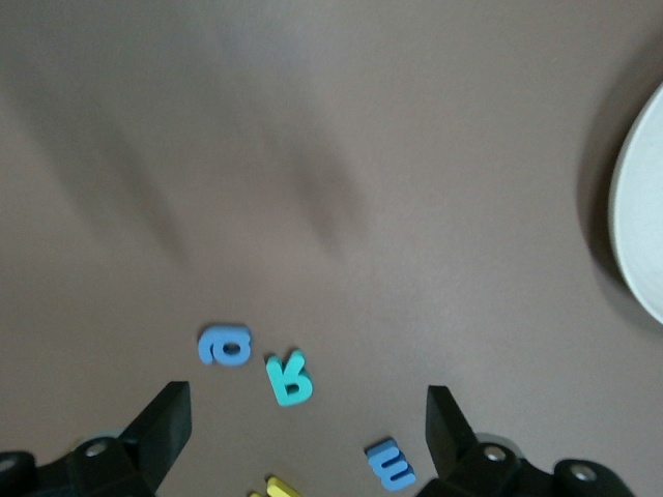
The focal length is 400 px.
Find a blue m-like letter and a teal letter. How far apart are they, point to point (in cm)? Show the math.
Blue m-like letter: at (391, 464), depth ≈ 28.8 cm
Teal letter: at (289, 378), depth ≈ 26.5 cm
Offset across the image ≈ 9.9 cm
Depth offset = 28.8 - 26.5 = 2.3 cm
Straight-line distance = √(offset across the image² + depth offset²) = √(9.9² + 2.3²) = 10.2 cm
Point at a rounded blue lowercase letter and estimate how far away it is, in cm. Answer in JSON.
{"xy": [224, 345], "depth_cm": 26.0}
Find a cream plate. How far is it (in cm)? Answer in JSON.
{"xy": [639, 239], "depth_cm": 24.7}
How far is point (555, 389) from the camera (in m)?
0.286
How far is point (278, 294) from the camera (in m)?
0.256
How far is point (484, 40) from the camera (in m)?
0.223
